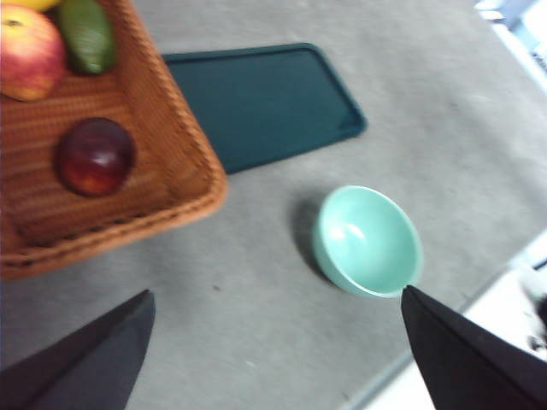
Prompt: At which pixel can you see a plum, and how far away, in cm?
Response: column 95, row 157, 30.5 cm

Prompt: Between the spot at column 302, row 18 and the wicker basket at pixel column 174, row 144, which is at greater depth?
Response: spot at column 302, row 18

